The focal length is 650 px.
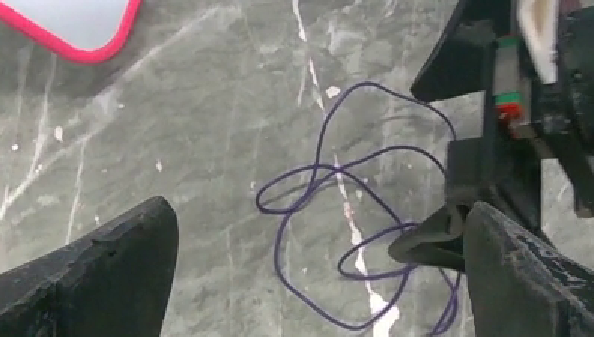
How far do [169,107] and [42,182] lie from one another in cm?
7.0

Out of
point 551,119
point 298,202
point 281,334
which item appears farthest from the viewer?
point 298,202

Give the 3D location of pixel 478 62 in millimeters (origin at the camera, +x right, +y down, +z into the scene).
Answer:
(90, -52, 311)

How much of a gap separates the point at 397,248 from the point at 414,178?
0.081 meters

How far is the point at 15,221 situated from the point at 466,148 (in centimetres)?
20.5

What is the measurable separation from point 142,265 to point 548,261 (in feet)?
0.241

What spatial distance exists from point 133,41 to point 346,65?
11.9cm

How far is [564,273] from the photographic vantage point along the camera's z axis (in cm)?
9.8

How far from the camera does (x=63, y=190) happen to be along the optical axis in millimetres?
309

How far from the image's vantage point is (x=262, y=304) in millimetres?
320

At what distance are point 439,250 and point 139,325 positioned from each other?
176 millimetres

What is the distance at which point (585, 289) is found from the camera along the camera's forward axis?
0.091 meters

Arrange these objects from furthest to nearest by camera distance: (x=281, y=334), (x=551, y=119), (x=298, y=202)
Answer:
1. (x=298, y=202)
2. (x=281, y=334)
3. (x=551, y=119)

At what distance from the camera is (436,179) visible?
1.211 ft

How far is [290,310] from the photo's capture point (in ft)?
1.061

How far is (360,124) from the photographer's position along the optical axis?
14.38 inches

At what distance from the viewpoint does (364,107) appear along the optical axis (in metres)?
0.369

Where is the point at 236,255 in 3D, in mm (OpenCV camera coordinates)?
(-29, 42, 323)

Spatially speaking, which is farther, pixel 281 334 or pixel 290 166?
pixel 290 166

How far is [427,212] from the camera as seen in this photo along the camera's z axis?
0.361 metres

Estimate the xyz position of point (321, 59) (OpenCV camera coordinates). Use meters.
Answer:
(0.015, -0.063, 0.370)

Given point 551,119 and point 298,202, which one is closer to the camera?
point 551,119

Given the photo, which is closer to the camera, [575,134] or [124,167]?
[575,134]
